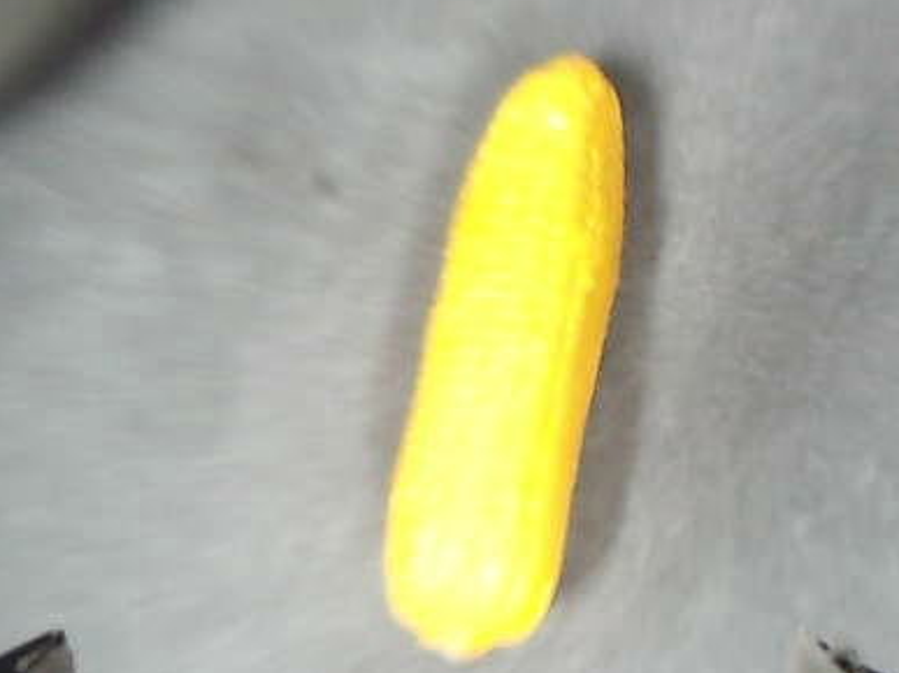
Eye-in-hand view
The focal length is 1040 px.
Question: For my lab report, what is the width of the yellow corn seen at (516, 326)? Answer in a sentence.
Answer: The true width of the yellow corn seen at (516, 326) is 39 mm.

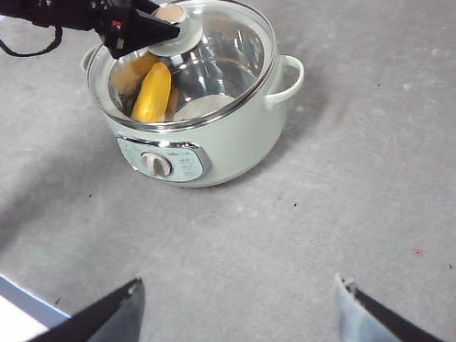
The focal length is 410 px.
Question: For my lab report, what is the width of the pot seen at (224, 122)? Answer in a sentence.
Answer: The true width of the pot seen at (224, 122) is 223 mm.

